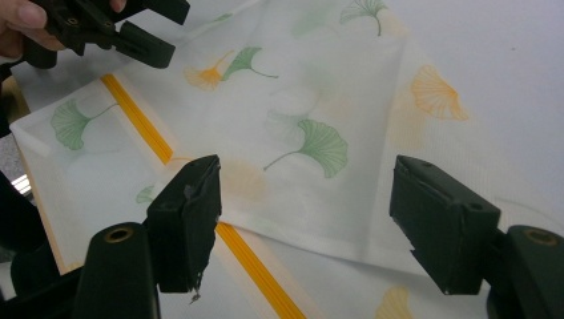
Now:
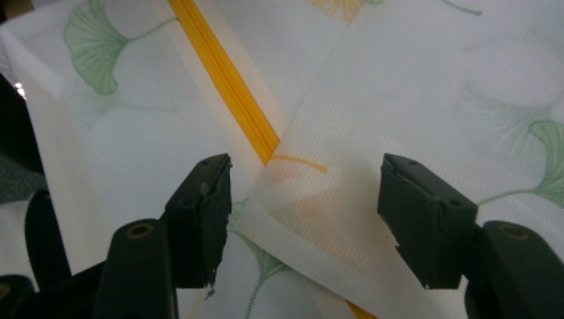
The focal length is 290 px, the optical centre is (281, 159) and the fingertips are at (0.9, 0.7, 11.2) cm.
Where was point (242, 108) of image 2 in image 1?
[154, 141]
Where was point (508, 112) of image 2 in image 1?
[289, 119]
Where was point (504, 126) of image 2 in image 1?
[287, 126]
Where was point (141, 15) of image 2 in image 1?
[97, 105]
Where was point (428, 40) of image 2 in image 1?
[252, 93]
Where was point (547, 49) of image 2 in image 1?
[308, 88]
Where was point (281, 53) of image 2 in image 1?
[176, 112]
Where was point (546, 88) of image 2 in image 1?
[307, 105]
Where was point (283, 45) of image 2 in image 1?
[179, 108]
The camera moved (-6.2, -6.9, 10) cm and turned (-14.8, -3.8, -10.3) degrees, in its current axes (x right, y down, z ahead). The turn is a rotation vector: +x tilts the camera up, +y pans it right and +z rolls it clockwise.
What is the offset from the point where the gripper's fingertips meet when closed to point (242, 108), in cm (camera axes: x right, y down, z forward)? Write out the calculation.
Match in image 1: (154, 141)
Lens distortion: small
With the camera's turn undone = (154, 141) rotated by (14.8, 3.8, 10.3) degrees = (182, 43)
Disparity in y = 43 - 108 = -65 px
Pixels from centre = 43 - 159 = -116 px
Depth = (focal length × move down - pixels from centre × move ahead) / disparity = (290 × (-6.9) - (-116) × 10) / (-65) = (-2001 - (-1160)) / (-65) = -841 / (-65) = 12.9 cm
Right of the camera = (x - centre x) × depth / focal length = (242 - 281) × 12.9 / 290 = -1.7 cm
Down from the camera = (y - centre y) × depth / focal length = (108 - 159) × 12.9 / 290 = -2.3 cm
From the fingertips = (right, down, depth) - fingertips = (-1.7, -2.3, 12.9) - (0.9, 0.7, 11.2) = (-2.6, -3.0, 1.7) cm
Would closing now pinch that exact spot? no
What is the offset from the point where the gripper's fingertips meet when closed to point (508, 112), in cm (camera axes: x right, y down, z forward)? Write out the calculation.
Match in image 1: (289, 119)
Lens distortion: small
With the camera's turn undone = (289, 119) rotated by (14.8, 3.8, 10.3) degrees = (324, 42)
Disparity in x = 324 - 508 = -184 px
Pixels from centre = 324 - 281 = 43 px
Depth = (focal length × move right - pixels from centre × move ahead) / disparity = (290 × (-6.2) - 43 × 10) / (-184) = (-1798 - 430) / (-184) = -2228 / (-184) = 12.1 cm
Right of the camera = (x - centre x) × depth / focal length = (508 - 281) × 12.1 / 290 = 9.5 cm
Down from the camera = (y - centre y) × depth / focal length = (112 - 159) × 12.1 / 290 = -2.0 cm
From the fingertips = (right, down, depth) - fingertips = (9.5, -2.0, 12.1) - (0.9, 0.7, 11.2) = (8.6, -2.7, 0.9) cm
Would closing now pinch that exact spot? no
